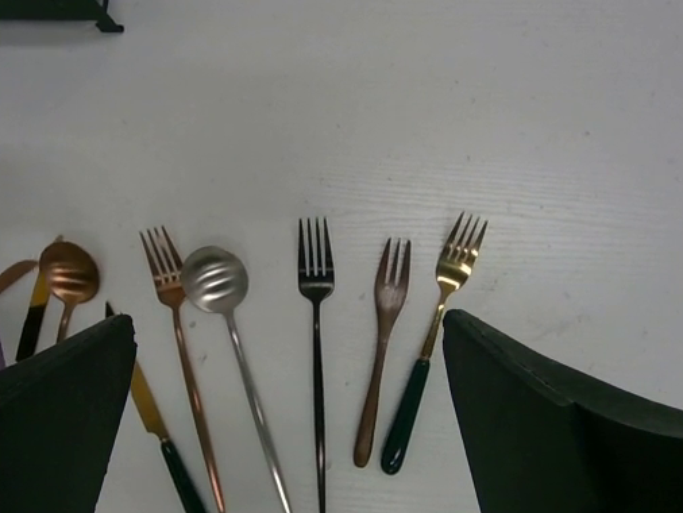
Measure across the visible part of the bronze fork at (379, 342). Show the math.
Actual span ~ 16.3 cm
Edges: (355, 465), (400, 241)
Span in the image = sqrt((400 - 355)**2 + (465 - 241)**2) = 228 px
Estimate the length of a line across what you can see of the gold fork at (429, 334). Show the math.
Actual span ~ 18.9 cm
Edges: (382, 467), (472, 218)
Span in the image = sqrt((472 - 382)**2 + (467 - 218)**2) = 265 px
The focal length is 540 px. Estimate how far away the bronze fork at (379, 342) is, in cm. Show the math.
Distance from the camera = focal length * actual span / span in the image = 540 * 16.3 / 228 = 38.6 cm
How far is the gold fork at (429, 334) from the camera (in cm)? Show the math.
Distance from the camera = focal length * actual span / span in the image = 540 * 18.9 / 265 = 38.5 cm
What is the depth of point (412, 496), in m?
0.373
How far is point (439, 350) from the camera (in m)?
0.382
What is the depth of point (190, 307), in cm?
40.6
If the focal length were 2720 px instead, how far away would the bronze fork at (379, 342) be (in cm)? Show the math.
Distance from the camera = focal length * actual span / span in the image = 2720 * 16.3 / 228 = 194.5 cm
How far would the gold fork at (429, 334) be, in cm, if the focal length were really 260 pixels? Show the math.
Distance from the camera = focal length * actual span / span in the image = 260 * 18.9 / 265 = 18.5 cm
